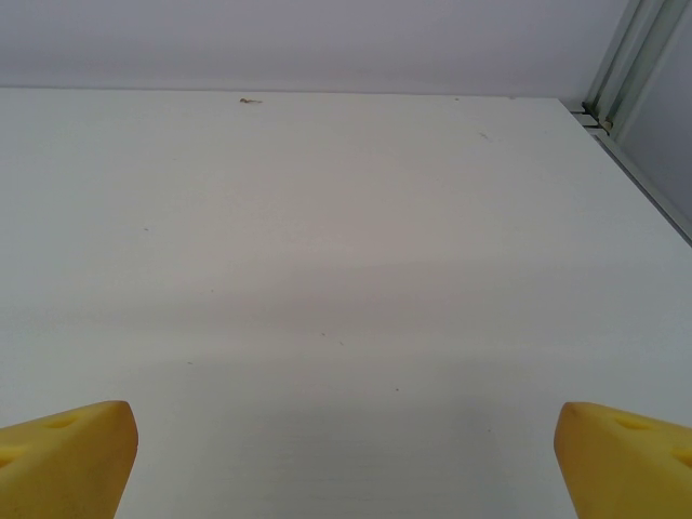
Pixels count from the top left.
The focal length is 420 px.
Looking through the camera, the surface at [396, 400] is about 18.6 cm away.
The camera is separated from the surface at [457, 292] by 23.2 cm.
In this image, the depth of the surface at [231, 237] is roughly 25.6 cm.
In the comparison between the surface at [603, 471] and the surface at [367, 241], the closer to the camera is the surface at [603, 471].
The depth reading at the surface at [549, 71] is 44.6 cm.
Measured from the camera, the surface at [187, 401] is 18.2 cm away.
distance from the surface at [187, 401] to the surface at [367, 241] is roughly 13.2 cm
